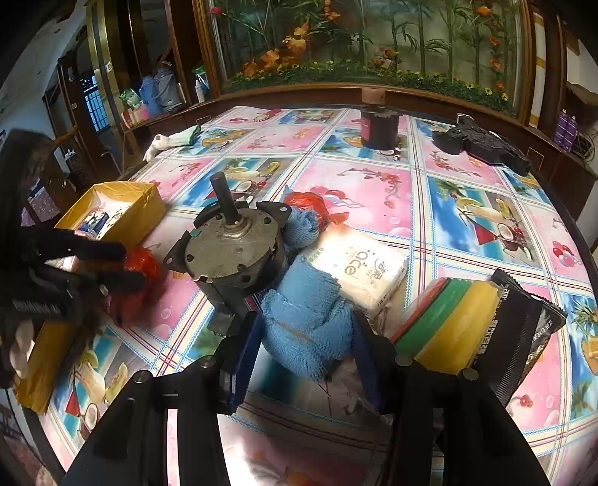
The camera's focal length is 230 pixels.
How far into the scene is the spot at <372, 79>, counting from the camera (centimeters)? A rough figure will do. 96
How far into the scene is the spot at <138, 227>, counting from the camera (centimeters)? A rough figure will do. 22
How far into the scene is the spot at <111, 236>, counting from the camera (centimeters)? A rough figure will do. 19
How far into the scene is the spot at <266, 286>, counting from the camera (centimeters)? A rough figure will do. 12
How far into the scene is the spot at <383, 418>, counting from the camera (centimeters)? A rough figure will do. 9
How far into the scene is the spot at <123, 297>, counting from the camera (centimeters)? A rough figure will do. 13
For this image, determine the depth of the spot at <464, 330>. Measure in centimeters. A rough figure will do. 9
